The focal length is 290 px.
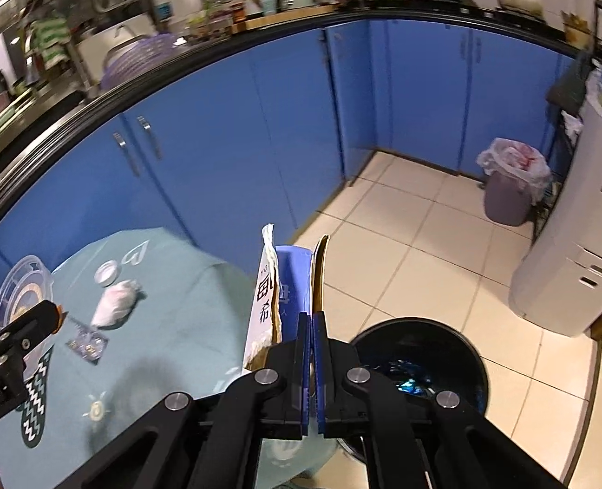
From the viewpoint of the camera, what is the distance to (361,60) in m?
1.007

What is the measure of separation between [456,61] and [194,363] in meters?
1.260

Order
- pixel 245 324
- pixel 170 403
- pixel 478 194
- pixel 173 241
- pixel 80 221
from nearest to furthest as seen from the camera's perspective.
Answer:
pixel 170 403
pixel 245 324
pixel 173 241
pixel 80 221
pixel 478 194

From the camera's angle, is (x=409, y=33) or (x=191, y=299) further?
(x=409, y=33)

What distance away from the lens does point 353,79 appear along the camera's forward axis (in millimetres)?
1017

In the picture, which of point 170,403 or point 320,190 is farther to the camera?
point 320,190

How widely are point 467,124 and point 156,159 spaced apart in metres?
1.186

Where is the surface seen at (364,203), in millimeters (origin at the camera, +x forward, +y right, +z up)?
(1217, 277, 178)

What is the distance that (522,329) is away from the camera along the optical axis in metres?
0.702

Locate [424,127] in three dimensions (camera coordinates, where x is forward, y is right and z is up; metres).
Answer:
(1.172, 0.574, 0.554)

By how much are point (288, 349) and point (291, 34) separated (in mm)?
898

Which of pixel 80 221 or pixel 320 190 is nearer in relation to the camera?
pixel 80 221

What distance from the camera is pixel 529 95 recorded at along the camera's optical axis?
73.0cm

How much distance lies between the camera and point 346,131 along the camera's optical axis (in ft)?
3.658

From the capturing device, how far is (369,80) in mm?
1129

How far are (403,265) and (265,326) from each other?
93.2 centimetres

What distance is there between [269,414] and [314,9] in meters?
1.064

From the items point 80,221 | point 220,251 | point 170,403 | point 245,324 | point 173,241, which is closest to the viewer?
point 170,403

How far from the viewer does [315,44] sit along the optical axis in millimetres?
784

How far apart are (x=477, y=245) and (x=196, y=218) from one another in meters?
0.991

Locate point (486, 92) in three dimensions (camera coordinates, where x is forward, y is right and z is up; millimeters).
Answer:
(854, 739, 618)

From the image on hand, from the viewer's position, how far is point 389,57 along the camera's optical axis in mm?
1019

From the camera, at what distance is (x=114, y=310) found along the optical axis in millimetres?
274
